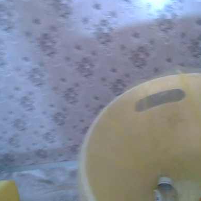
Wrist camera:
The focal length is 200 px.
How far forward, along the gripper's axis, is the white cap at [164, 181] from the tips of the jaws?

In the pointing direction, the distance still to close between the jaws and the white cap at [164, 181] is 28.6 centimetres.

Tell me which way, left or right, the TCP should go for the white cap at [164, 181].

Aligning the TCP with the white cap at [164, 181] requires a shift to the right.

